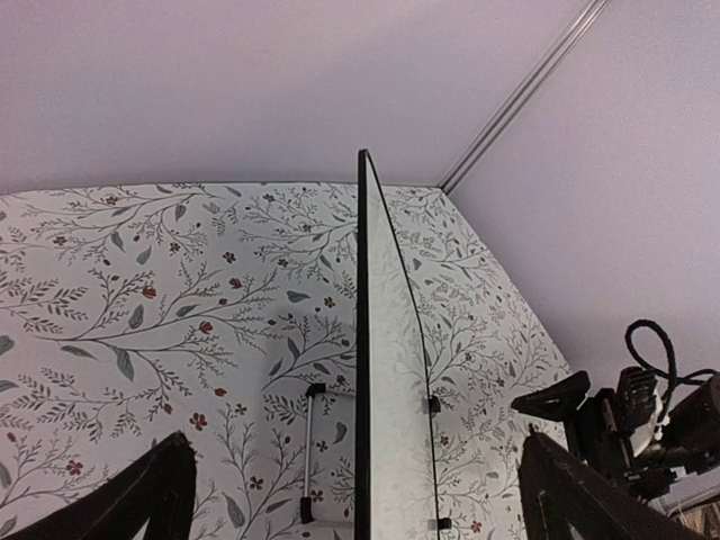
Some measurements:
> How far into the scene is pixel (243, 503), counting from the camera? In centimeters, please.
29.0cm.
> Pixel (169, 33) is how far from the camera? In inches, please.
13.0in.
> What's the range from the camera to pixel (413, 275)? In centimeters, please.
63.4cm.
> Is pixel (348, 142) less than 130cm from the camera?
Yes.
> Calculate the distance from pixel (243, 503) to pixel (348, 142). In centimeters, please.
56.1cm.
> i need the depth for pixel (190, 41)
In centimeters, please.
35.3cm.
